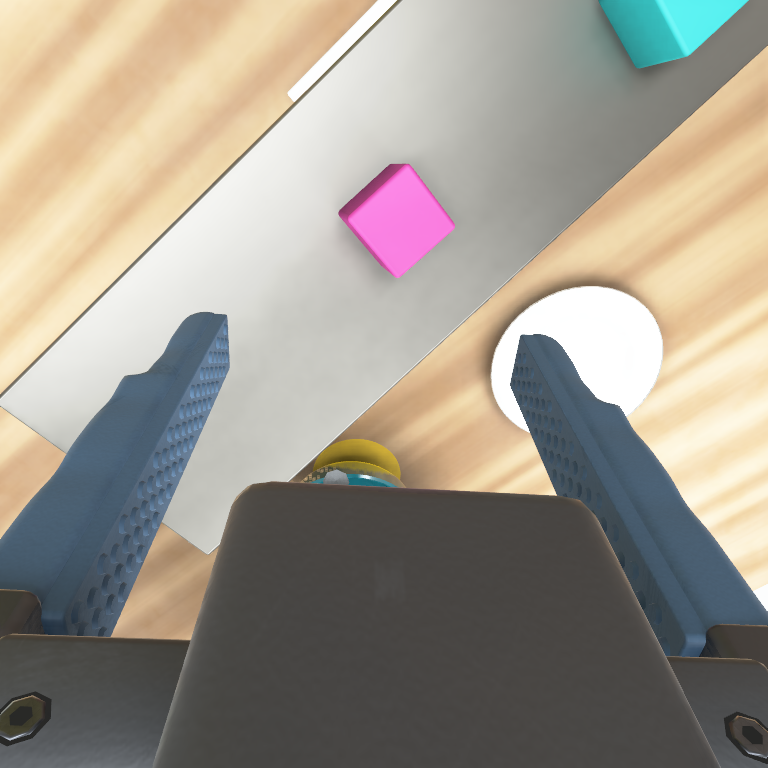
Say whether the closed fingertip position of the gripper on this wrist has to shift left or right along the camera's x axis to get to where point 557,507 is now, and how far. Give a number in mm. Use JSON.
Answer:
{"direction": "right", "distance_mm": 17}

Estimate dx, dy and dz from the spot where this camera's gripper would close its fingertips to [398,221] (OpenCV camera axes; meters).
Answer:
(0.009, -0.058, 0.078)

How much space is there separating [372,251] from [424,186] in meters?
0.03

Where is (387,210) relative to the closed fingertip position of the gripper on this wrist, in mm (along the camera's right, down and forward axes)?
(4, -62, 76)

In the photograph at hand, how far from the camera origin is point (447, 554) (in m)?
0.04

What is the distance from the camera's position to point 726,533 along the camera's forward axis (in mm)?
559

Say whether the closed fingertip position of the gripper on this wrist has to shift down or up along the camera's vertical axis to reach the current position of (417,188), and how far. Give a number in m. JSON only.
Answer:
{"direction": "up", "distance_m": 0.071}

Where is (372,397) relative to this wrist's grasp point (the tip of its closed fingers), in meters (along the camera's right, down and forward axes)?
(-0.003, 0.016, 0.140)

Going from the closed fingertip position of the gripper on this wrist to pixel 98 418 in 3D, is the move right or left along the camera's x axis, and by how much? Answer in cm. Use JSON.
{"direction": "left", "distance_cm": 5.1}

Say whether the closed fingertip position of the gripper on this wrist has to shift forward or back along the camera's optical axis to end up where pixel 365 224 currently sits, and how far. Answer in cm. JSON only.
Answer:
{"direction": "forward", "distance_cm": 7.6}

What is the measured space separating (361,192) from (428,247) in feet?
0.14

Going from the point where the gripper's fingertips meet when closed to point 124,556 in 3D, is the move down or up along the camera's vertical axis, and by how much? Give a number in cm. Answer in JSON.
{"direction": "down", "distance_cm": 3.7}

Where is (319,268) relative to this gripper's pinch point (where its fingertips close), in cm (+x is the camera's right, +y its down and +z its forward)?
(-2.8, -4.5, 11.2)

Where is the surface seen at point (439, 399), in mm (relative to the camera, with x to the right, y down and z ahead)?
(45, 13, 480)

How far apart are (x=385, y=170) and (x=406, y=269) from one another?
0.05 metres

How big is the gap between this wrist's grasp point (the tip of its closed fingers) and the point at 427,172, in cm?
14.1

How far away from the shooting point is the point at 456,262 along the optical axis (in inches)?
11.52

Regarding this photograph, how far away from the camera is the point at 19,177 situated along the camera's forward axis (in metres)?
0.39

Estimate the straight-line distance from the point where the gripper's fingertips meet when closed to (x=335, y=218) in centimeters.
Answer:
12.7

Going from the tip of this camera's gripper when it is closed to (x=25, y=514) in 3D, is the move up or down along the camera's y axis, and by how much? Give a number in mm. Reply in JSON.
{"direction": "down", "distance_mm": 29}
